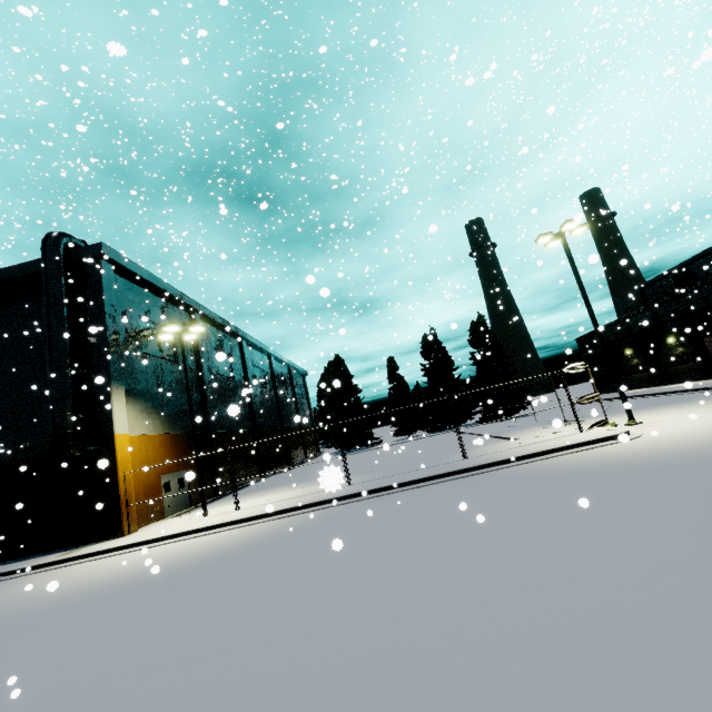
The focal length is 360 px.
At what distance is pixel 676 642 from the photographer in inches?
136

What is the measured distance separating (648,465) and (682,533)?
499 centimetres

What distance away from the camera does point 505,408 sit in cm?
3969

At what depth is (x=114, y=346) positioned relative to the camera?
19.6 metres

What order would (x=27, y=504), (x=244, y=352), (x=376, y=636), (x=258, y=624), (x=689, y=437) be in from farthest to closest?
(x=244, y=352)
(x=27, y=504)
(x=689, y=437)
(x=258, y=624)
(x=376, y=636)

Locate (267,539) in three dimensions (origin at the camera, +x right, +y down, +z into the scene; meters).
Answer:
(-2.83, 5.86, 11.40)

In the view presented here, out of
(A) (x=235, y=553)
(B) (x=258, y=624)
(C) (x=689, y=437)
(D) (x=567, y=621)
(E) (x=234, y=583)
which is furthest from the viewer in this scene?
(C) (x=689, y=437)

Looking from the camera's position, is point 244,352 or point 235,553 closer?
point 235,553

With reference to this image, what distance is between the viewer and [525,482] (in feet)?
36.0

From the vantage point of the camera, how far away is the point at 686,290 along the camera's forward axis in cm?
3023

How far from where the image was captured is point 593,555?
18.2 feet

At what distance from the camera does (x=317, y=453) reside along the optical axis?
2598 inches

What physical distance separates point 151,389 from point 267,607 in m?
20.2

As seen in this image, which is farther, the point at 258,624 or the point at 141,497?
the point at 141,497

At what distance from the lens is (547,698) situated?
318cm

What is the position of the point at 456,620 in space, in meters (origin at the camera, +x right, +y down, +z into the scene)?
(1.32, 3.46, 4.66)

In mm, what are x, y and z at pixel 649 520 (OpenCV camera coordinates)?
(5217, 2920, 6336)

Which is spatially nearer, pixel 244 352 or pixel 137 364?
pixel 137 364

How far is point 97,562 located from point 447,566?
48.4ft

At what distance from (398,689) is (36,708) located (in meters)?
5.21

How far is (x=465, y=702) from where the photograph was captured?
3.33 m

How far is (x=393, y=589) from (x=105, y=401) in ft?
61.4

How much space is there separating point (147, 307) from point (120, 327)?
356cm
